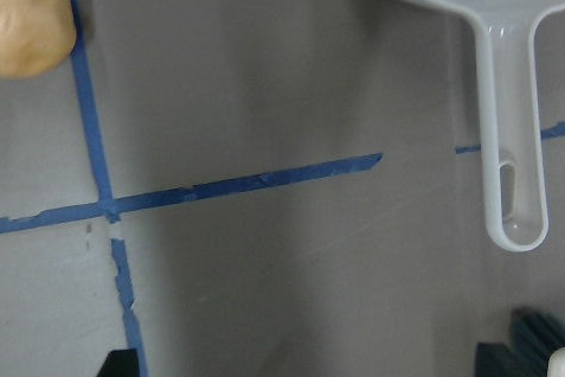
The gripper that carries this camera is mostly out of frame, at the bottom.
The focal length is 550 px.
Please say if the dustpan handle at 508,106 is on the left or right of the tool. Compared with the jaws, the dustpan handle at 508,106 is off to the right.
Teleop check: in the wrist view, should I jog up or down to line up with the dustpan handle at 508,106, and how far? The up/down move of the end effector in its own frame that lines it up with the dustpan handle at 508,106 is 3 inches up.
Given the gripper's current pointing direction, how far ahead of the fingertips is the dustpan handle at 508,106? In the gripper's forward direction, the gap from the tips to the dustpan handle at 508,106 measures 6 inches.
